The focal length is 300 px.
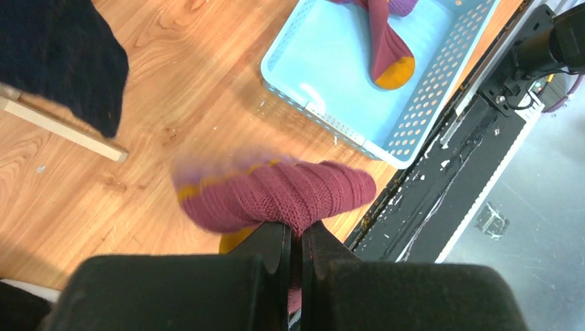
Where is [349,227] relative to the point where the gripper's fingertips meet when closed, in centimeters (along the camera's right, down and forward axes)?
(7.5, 6.5, 27.8)

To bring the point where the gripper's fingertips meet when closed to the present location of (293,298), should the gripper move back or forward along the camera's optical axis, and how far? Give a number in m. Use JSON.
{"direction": "back", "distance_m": 0.058}

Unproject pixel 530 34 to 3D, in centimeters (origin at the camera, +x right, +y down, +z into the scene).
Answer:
(38.5, -22.1, 48.6)

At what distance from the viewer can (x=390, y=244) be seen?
440 millimetres

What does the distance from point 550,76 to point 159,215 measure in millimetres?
653

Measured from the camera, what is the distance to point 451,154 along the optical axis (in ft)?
1.520

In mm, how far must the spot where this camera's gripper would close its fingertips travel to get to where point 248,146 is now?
260

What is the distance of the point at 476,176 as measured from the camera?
470 mm

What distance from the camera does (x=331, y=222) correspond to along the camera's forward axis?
0.421 m

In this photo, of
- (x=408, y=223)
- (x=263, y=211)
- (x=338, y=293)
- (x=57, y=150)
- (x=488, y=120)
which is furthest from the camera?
(x=488, y=120)

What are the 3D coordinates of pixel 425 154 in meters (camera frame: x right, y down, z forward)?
(0.195, -0.022, 0.454)

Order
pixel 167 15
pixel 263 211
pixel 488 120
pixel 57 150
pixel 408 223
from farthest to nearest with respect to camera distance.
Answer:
pixel 488 120 → pixel 408 223 → pixel 167 15 → pixel 57 150 → pixel 263 211

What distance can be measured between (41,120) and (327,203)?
372 mm

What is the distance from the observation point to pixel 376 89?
432mm

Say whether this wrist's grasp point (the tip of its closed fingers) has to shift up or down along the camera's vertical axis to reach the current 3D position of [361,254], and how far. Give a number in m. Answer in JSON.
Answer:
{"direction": "down", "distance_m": 0.107}

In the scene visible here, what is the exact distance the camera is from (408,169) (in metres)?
0.452

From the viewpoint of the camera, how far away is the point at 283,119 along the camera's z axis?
0.407 metres

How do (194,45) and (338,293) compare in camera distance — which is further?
(194,45)

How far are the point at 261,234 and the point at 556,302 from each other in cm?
64.8

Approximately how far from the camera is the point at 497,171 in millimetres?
479

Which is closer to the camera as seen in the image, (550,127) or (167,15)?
(167,15)

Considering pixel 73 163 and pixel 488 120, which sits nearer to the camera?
pixel 73 163

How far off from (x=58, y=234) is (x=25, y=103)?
0.157 meters

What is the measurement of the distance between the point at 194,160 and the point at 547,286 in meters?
0.610

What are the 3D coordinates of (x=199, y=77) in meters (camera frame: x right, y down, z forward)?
(-0.127, -0.118, 0.383)

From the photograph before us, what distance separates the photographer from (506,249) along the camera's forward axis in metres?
0.483

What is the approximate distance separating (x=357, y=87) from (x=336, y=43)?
6.9 centimetres
